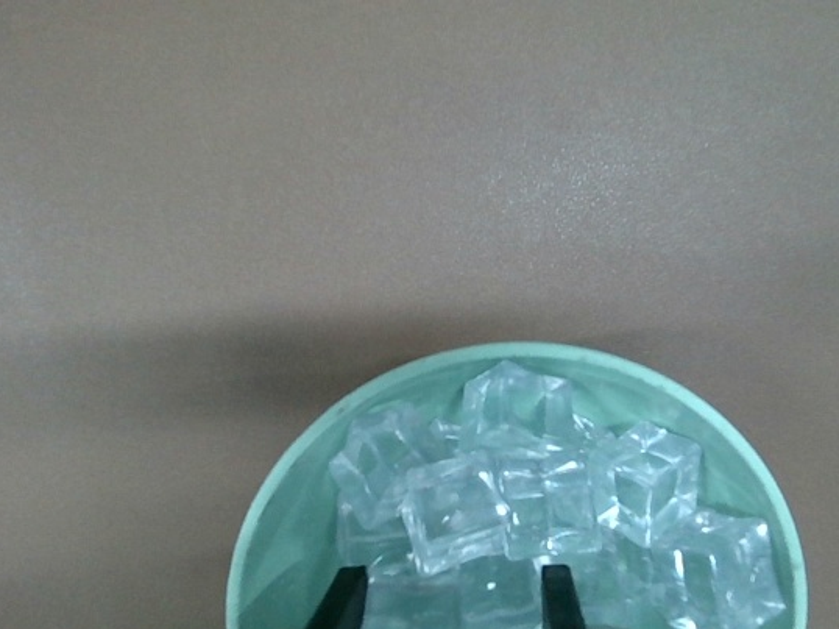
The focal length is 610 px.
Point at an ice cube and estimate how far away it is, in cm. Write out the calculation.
Pixel: (453, 503)
Opposite edges: (440, 462), (468, 560)
Apparent size = sqrt((468 - 440)**2 + (560 - 462)**2) = 102 px
Real size ~ 2.6 cm
Distance = focal length * real size / apparent size = 610 * 2.6 / 102 = 15.5 cm
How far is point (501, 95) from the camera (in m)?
0.171
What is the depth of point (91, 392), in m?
0.182
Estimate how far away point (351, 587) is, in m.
0.145
